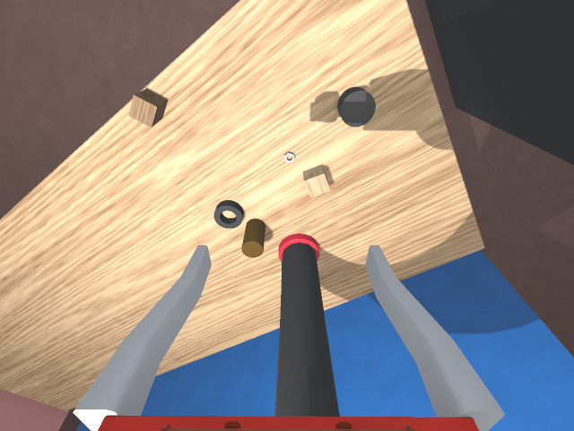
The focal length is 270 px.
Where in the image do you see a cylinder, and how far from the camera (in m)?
[254,238], 0.496 m

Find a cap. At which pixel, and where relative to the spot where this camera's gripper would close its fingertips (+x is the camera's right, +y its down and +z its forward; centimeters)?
[356, 107], offset (10.1, -18.4, 22.7)

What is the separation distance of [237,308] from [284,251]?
26.9 centimetres

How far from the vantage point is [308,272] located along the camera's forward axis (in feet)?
1.61

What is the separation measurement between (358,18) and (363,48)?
3.6 centimetres

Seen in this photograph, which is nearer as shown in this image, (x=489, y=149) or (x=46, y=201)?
(x=46, y=201)

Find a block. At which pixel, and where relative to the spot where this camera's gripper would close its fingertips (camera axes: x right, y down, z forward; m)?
[316, 180], offset (0.049, -0.084, 0.290)

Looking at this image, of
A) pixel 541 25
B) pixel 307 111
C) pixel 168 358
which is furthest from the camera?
pixel 168 358

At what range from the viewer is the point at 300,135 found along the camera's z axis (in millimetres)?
448

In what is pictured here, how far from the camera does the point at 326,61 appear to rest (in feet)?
1.27

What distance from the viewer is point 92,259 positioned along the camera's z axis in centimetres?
61.1

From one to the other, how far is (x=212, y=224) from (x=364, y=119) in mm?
350

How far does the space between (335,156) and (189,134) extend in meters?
0.25

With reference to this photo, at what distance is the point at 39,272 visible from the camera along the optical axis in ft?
2.09

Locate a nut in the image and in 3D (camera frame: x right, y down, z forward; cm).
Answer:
(289, 153), at (0.4, -10.5, 45.8)

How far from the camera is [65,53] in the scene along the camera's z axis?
0.95 meters

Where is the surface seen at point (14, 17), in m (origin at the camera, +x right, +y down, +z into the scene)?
(-0.902, -0.655, 0.889)

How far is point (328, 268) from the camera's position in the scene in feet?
2.08

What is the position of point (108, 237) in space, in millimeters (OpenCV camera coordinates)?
(-383, 47, 575)

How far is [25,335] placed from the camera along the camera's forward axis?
0.79 metres

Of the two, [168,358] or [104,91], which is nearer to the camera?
[168,358]
